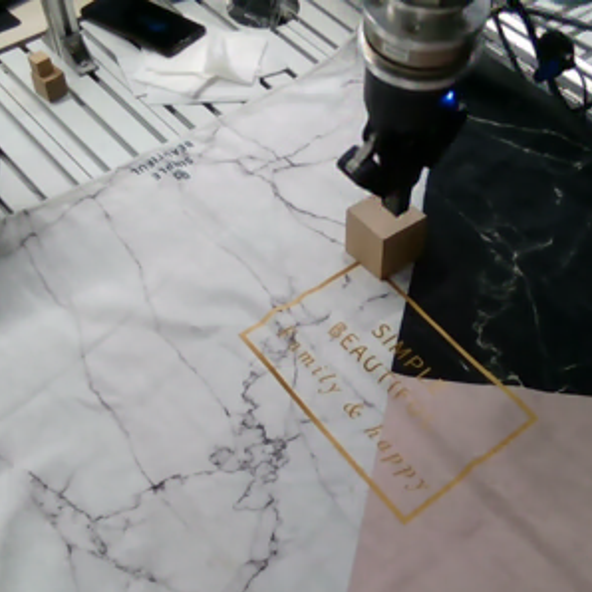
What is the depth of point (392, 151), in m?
0.722
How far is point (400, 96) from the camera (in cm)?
66.0
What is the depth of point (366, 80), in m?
0.680
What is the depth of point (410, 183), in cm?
77.9
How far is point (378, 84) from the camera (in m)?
0.665
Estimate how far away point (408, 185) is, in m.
0.778
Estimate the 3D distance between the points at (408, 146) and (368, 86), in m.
0.060
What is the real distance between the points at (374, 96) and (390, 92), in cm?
1.9
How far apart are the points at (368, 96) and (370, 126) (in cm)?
2.5
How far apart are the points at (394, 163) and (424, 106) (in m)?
0.087
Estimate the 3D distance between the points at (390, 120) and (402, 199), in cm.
11.2
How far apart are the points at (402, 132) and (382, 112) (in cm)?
3.5
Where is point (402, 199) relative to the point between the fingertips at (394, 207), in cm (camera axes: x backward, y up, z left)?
2.6, 0.3, -0.5
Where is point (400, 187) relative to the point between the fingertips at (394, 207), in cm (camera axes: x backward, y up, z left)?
4.5, 0.9, -0.2
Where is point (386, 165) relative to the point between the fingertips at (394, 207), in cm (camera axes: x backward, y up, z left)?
4.4, 2.8, 0.9
